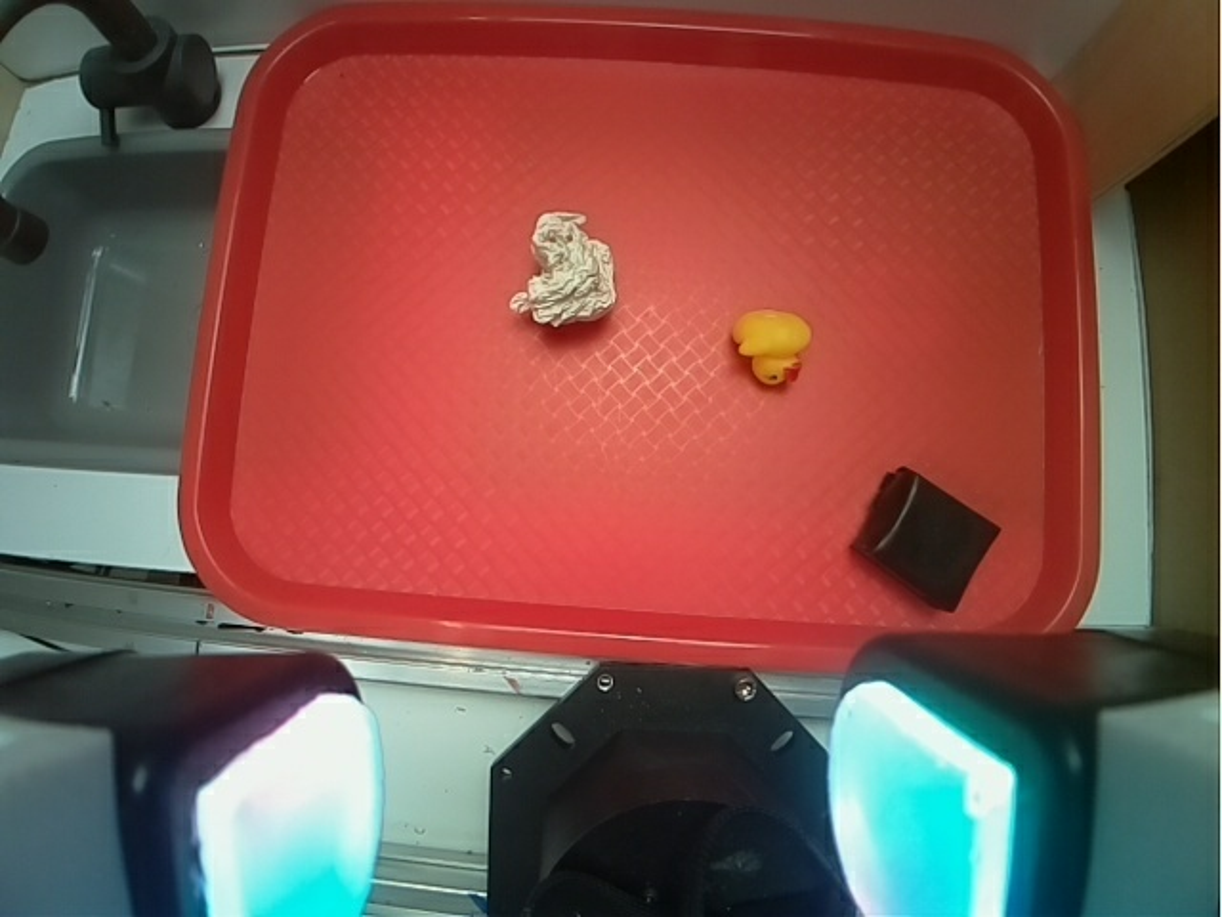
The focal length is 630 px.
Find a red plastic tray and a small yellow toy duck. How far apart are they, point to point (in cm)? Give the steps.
Red plastic tray: pixel (631, 572), depth ~ 27.9 cm
Small yellow toy duck: pixel (774, 344), depth ~ 27.4 cm
Difference in the image plane ~ 11.8 cm
Depth difference = 27.9 - 27.4 = 0.5 cm
Total distance = sqrt(difference in the image plane**2 + depth difference**2) = sqrt(11.8**2 + 0.5**2) = 11.8 cm
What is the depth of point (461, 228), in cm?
29.6
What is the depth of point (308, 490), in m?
0.286
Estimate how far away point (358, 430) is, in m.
0.288
